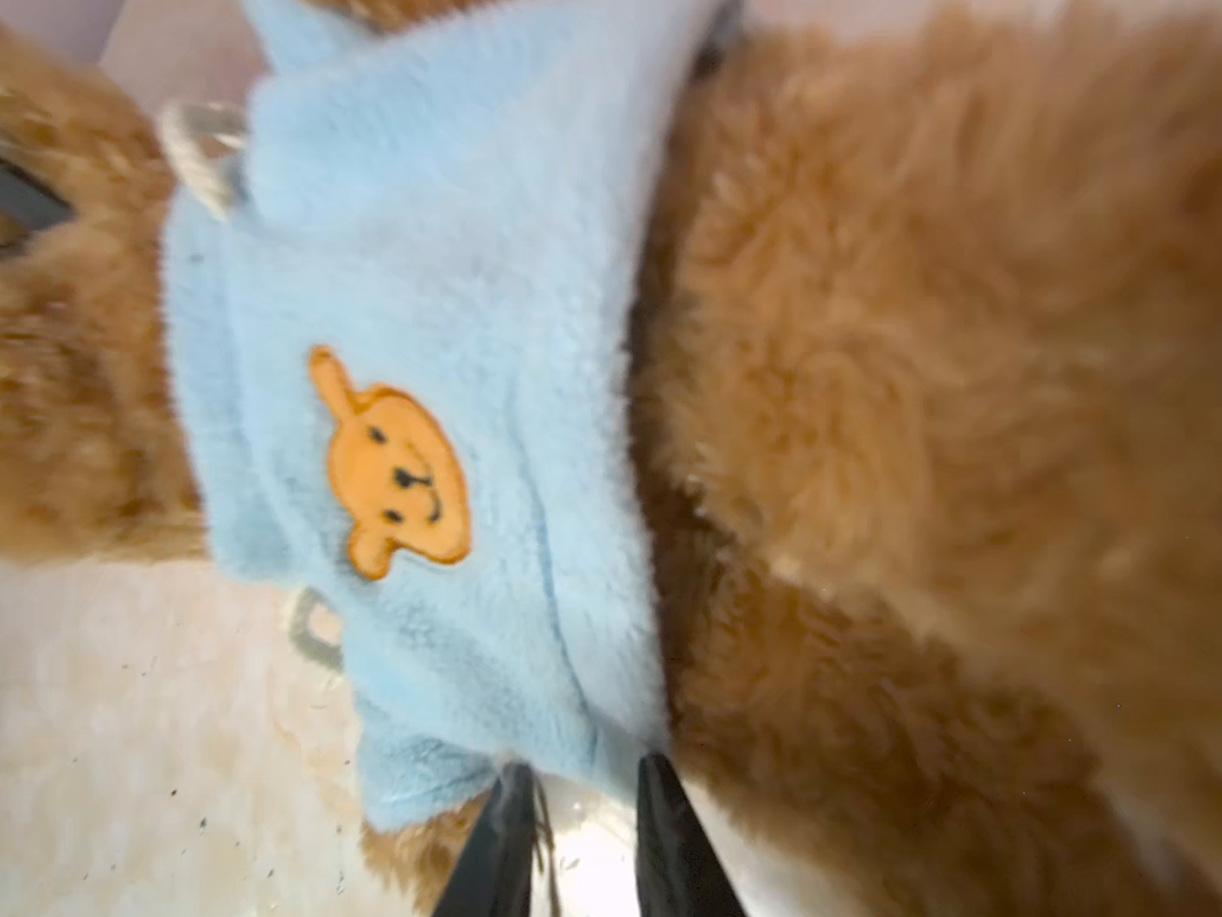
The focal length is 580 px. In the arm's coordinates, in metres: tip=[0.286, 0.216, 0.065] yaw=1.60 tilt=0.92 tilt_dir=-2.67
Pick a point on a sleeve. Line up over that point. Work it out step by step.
Sleeve: pixel (423, 776)
Going straight down, the gripper lands at: (591, 782)
Offset right in the image: about -0.043 m
Offset up in the image: about -0.002 m
Image right, in the arm's axes = (cos(yaw), sin(yaw)) = (cos(1.60), sin(1.60)) = (-0.029, 1.000)
Image up, in the arm's axes = (-sin(yaw), cos(yaw)) = (-1.000, -0.029)
Move = offset right * image right + offset up * image up = -0.043 * (-0.029, 1.000) + (-0.002) * (-1.000, -0.029) = (0.003, -0.043) m
Target = tip + move = (0.286, 0.216) + (0.003, -0.043) = (0.289, 0.173) m
Length of the move = sqrt(0.003^2 + (-0.043)^2) = 0.043 m
Already lined up (within 0.02 m)? 0.043 >= 0.02, so no
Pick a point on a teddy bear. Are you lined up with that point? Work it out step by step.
Teddy bear: pixel (953, 236)
Going straight down, the gripper lands at: (591, 782)
Offset right in the image: about 0.062 m
Offset up in the image: about 0.054 m
Image right, in the arm's axes = (cos(yaw), sin(yaw)) = (cos(1.60), sin(1.60)) = (-0.029, 1.000)
Image up, in the arm's axes = (-sin(yaw), cos(yaw)) = (-1.000, -0.029)
Move = offset right * image right + offset up * image up = 0.062 * (-0.029, 1.000) + 0.054 * (-1.000, -0.029) = (-0.056, 0.060) m
Target = tip + move = (0.286, 0.216) + (-0.056, 0.060) = (0.230, 0.276) m
Length of the move = sqrt((-0.056)^2 + 0.060^2) = 0.082 m
Lined up (within 0.02 m)? 0.082 >= 0.02, so no
